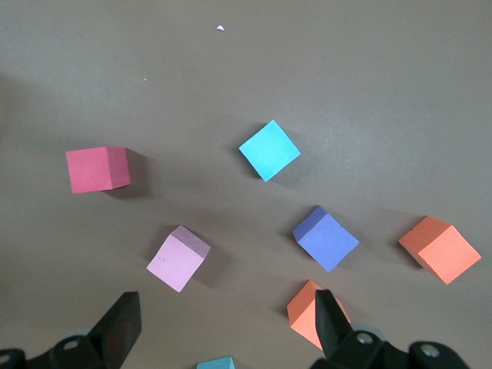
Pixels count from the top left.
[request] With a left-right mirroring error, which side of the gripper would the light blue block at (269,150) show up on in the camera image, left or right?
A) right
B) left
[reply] B
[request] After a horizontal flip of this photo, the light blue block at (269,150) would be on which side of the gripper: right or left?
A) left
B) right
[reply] A
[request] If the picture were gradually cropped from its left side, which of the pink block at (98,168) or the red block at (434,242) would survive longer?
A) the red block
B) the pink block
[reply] A
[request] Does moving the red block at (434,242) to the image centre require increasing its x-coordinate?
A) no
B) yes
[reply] A
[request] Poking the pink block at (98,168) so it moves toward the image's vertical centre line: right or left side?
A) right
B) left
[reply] B
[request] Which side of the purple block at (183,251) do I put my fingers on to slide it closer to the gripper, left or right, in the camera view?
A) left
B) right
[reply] A
